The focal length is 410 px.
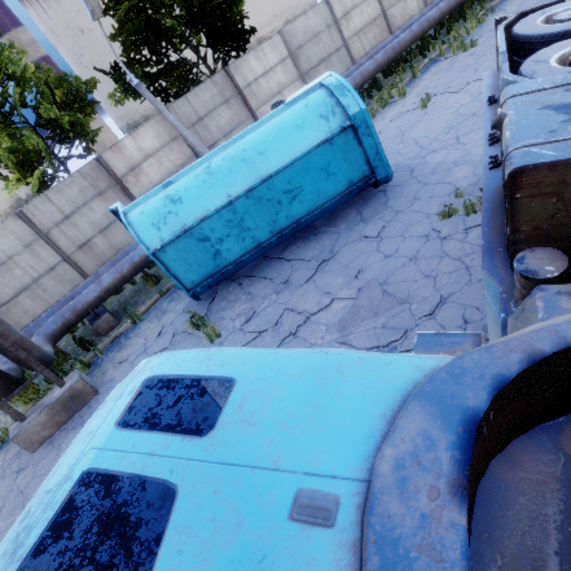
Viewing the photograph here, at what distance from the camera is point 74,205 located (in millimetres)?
13999

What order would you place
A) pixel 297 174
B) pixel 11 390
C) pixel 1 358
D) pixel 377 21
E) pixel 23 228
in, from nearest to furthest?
pixel 297 174 → pixel 11 390 → pixel 1 358 → pixel 23 228 → pixel 377 21

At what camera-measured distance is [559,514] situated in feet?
5.07

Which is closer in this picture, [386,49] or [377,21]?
[386,49]

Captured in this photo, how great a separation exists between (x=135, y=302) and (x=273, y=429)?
12328mm

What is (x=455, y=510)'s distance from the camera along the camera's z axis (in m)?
1.24

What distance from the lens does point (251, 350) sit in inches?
89.7

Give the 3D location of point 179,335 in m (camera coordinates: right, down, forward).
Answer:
(-2.46, 1.20, 10.03)

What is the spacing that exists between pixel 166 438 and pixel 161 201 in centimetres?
806

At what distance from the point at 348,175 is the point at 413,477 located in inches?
339

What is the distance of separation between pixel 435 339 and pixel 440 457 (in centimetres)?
77

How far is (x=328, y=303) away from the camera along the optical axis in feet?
25.4

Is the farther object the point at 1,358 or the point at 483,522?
the point at 1,358

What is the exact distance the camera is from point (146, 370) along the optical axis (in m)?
2.50

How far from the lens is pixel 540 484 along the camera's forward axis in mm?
1644

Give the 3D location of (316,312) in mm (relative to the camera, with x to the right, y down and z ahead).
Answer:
(613, 515, 7760)

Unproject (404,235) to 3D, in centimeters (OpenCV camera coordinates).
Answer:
(241, -101, 813)

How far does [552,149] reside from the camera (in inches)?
92.7

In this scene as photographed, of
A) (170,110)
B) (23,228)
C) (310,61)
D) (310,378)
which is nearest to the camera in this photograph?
(310,378)

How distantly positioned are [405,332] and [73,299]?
10355 millimetres

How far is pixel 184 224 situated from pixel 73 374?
4448 mm

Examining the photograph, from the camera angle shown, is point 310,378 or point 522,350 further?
point 310,378

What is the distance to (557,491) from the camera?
160cm
